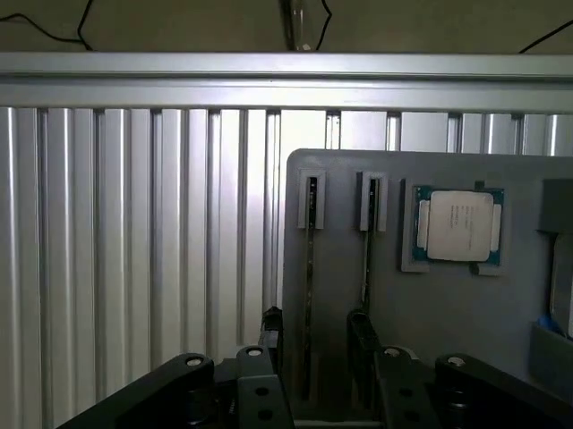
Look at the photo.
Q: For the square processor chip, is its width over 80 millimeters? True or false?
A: false
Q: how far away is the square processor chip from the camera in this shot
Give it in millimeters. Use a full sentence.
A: The distance from the camera to the square processor chip is 209 millimeters.
